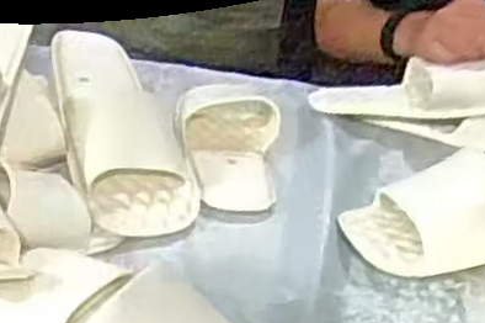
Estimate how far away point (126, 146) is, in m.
0.785
